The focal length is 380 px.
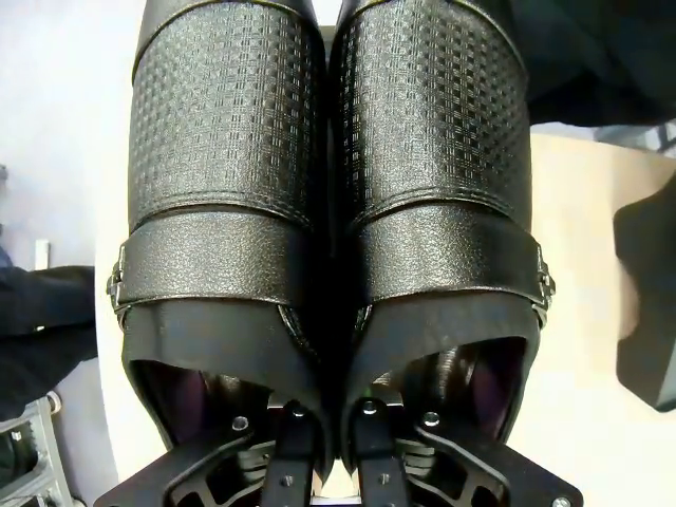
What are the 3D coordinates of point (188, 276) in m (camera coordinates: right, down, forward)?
(-0.039, 0.004, 0.096)

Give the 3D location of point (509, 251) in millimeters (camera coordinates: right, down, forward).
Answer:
(49, -2, 103)

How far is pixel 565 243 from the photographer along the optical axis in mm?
297

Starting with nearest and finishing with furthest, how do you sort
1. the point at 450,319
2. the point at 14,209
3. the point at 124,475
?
the point at 450,319, the point at 124,475, the point at 14,209

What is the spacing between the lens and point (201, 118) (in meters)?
0.102

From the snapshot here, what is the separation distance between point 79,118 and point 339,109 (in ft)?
4.884

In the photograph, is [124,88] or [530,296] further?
[124,88]

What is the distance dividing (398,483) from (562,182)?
1.033ft

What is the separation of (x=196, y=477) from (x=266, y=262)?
62mm

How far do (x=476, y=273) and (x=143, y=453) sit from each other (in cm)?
33.1

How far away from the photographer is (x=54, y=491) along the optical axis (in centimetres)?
103.4

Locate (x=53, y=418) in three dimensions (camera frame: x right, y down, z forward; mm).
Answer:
(-1151, 646, 1148)

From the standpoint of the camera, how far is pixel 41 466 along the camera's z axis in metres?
1.024

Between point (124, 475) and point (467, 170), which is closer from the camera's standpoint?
point (467, 170)

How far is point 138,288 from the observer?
0.323 ft

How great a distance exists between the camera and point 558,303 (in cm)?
29.4

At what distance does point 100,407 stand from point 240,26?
4.877 feet

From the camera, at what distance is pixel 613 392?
288mm

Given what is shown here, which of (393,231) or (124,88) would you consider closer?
(393,231)

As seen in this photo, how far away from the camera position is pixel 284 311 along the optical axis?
0.101m

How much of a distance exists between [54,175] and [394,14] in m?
1.507

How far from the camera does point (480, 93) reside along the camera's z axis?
10.7cm

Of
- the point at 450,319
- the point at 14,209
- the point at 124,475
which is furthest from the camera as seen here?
the point at 14,209
